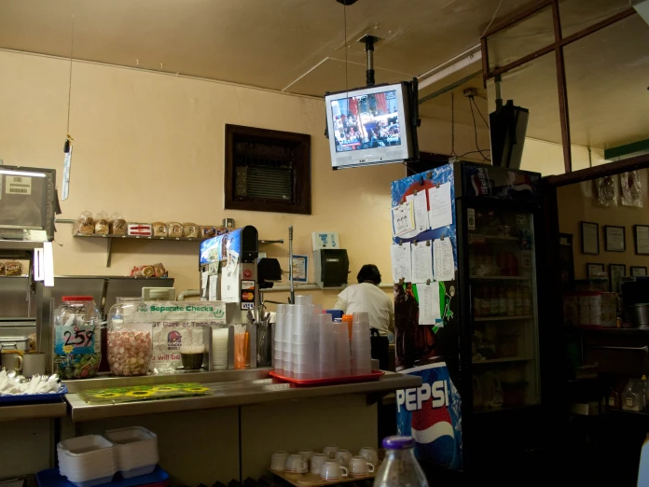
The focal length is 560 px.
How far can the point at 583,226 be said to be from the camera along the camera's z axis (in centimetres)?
609

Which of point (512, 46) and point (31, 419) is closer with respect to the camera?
point (31, 419)

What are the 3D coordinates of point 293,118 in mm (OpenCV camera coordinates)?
(-363, -1452, 6427)

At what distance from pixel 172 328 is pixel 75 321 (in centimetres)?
42

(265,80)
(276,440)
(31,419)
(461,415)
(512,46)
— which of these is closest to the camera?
(31,419)

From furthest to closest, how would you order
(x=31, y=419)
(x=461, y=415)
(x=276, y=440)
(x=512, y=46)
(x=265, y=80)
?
(x=265, y=80) → (x=512, y=46) → (x=461, y=415) → (x=276, y=440) → (x=31, y=419)

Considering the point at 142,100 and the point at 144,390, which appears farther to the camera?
the point at 142,100

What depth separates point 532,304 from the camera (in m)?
4.59

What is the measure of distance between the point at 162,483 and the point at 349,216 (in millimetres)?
4970

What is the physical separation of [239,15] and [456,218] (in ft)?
8.12

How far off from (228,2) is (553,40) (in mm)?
2690

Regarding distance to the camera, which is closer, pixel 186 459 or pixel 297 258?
pixel 186 459

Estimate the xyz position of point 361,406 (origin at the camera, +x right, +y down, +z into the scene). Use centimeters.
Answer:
(18, 81, 277)

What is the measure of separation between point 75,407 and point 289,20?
3.92 m

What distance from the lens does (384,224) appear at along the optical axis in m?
6.90

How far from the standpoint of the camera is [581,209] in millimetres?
6109

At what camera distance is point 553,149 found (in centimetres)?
457

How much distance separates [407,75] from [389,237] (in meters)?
1.95

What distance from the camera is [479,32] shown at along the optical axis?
511 centimetres

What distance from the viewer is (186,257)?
5631mm

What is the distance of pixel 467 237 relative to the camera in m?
4.19

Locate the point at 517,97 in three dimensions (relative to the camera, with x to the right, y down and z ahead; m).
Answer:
(1.68, -1.27, 4.87)

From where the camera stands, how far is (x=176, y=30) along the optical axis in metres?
4.88
